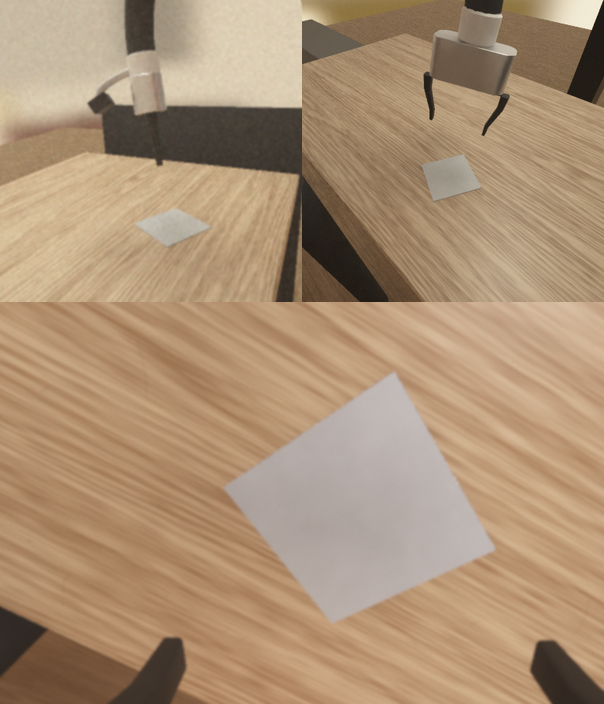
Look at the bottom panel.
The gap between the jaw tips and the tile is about 4.9 inches.
